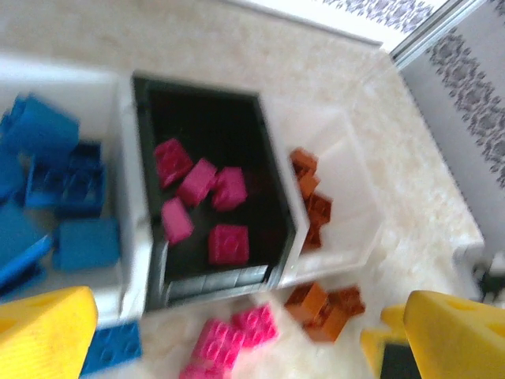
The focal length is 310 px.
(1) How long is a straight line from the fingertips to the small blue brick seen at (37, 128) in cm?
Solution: Approx. 20.3cm
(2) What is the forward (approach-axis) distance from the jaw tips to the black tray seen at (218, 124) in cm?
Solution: Approx. 25.0cm
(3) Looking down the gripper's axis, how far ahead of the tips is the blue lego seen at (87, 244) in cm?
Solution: Approx. 11.2cm
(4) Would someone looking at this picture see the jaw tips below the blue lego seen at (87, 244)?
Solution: Yes
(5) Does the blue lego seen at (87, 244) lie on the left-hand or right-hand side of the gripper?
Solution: Left
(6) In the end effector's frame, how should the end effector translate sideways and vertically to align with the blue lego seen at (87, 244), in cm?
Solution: Left by 11.6cm and down by 5.8cm
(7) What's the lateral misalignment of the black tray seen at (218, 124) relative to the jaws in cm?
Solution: Left by 3.3cm
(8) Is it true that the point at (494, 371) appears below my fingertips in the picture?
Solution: Yes
